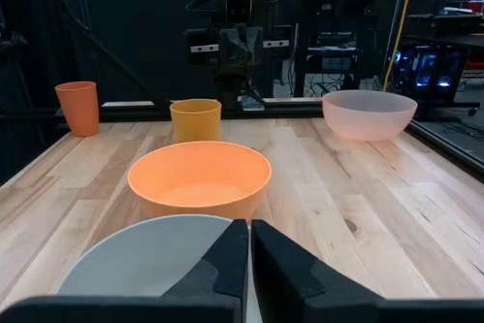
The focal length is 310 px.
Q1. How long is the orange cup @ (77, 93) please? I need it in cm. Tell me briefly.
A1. 12.0 cm or so.

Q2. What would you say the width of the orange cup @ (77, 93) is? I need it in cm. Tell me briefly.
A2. roughly 6.9 cm

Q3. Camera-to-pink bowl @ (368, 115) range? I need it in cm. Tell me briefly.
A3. Roughly 56.7 cm from the viewpoint.

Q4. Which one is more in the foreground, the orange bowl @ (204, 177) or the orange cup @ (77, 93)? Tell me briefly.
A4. The closer one is the orange bowl.

